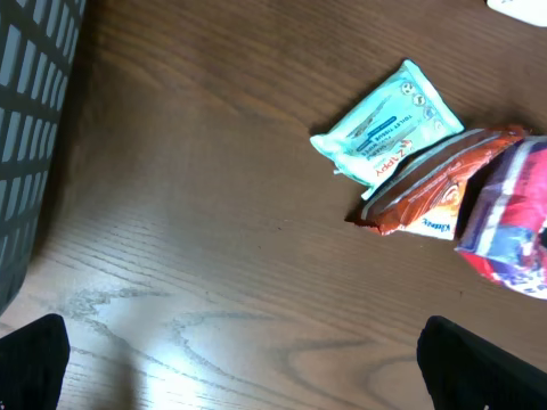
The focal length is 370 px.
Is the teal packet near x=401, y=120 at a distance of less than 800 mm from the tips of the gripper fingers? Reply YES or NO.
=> YES
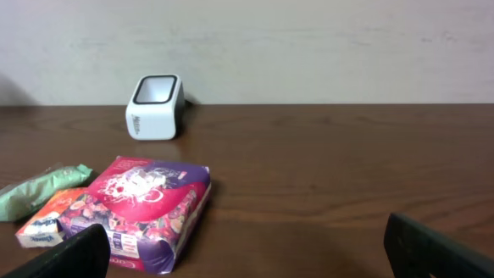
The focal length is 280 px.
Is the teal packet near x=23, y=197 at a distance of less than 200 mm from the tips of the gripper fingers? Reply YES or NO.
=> NO
